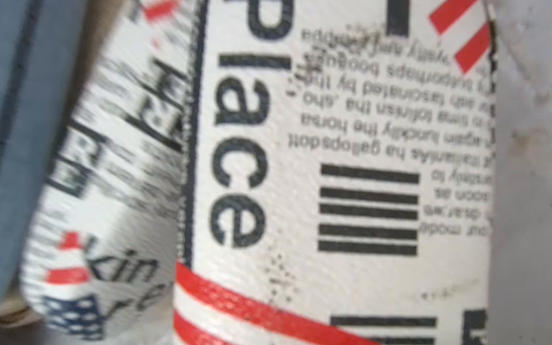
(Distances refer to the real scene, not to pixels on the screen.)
Prompt: Distance, pixel (399, 327) to pixel (231, 180)?
Response: About 3.7 cm, straight-line.

Prompt: Range to pixel (405, 316)?
Response: I'd say 6.3 cm.

Prompt: How far do you reckon pixel (417, 289) is from pixel (351, 204)?
Response: The distance is about 1.8 cm.

